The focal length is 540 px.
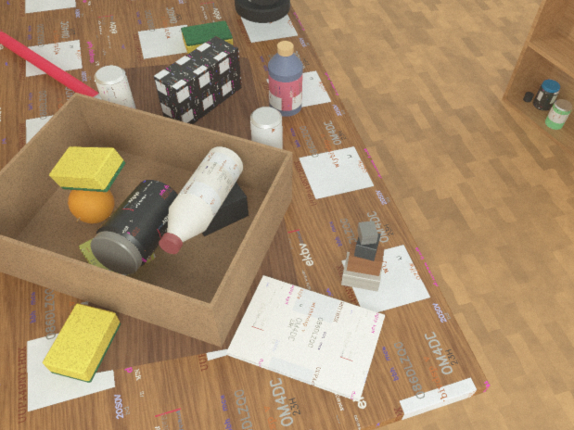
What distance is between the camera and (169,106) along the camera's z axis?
3.446ft

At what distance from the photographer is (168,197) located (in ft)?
2.747

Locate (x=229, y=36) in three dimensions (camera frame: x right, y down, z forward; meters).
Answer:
(-0.127, -0.397, 1.206)

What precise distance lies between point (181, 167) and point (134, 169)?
8.4 cm

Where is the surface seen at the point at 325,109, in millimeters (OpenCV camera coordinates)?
(81, -218, 1111)

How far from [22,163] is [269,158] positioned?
388 mm

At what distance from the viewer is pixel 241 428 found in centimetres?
72.6

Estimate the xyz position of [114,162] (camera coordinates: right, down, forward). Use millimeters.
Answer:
(-270, -82, 865)

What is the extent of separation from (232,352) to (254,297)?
0.094m

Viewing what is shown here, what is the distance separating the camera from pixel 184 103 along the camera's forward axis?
102.9cm

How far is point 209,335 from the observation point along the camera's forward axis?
0.778 meters

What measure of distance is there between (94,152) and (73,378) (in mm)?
342

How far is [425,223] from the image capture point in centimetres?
192.4

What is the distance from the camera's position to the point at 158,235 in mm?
811

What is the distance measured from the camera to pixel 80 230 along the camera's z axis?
922 millimetres

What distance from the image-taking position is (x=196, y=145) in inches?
36.93

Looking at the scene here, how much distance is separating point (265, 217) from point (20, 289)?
0.395 meters

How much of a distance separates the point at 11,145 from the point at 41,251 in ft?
1.268
